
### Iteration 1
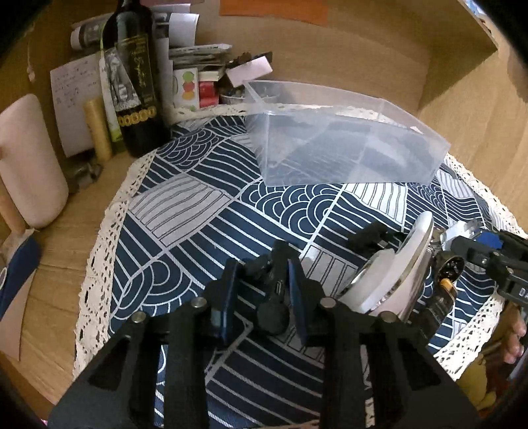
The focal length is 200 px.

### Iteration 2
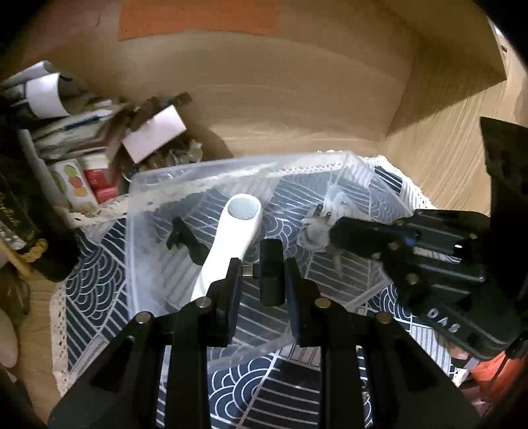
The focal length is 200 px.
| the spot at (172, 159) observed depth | 0.21 m |
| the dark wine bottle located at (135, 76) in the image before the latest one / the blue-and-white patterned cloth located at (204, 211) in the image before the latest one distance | 0.18 m |
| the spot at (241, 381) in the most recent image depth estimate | 0.12 m |
